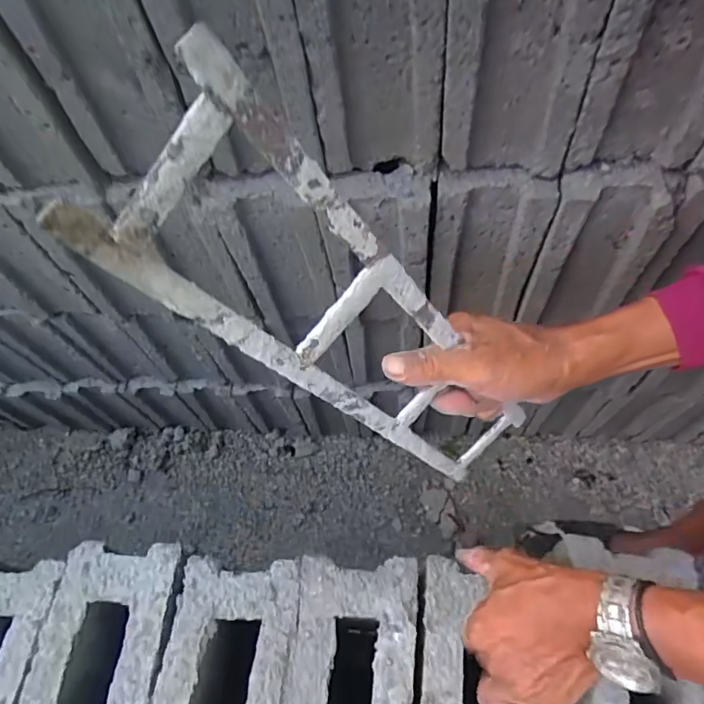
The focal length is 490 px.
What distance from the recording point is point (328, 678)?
37.1cm

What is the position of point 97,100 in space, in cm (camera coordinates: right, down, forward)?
(-19.6, -19.4, 37.7)

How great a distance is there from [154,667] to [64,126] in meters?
0.426

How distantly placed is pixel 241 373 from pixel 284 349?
51.4cm

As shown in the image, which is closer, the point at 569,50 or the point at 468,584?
the point at 569,50

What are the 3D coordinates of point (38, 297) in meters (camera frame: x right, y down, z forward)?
(-0.380, -0.066, 0.593)

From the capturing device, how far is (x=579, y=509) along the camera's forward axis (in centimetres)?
84.6

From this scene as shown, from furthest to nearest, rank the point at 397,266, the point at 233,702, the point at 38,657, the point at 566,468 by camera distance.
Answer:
the point at 566,468 → the point at 233,702 → the point at 38,657 → the point at 397,266

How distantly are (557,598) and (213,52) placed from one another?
1.207ft

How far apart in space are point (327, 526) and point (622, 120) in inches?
28.84

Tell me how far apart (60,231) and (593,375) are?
1.026 ft

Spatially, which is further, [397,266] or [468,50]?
[468,50]

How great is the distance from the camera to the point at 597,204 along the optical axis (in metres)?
0.401

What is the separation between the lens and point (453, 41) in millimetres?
310

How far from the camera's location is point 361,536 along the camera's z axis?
0.846 meters

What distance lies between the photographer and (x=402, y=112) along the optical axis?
0.376m

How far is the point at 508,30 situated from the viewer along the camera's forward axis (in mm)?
316

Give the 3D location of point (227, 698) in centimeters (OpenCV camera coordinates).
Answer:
(-11.0, 30.4, 42.9)

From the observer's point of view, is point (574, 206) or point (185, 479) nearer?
point (574, 206)

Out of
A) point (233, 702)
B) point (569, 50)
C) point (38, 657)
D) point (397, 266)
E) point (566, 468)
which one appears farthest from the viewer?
point (566, 468)

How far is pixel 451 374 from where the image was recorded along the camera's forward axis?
1.038 ft

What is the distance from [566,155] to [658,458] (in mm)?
719

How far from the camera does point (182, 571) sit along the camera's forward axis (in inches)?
16.29
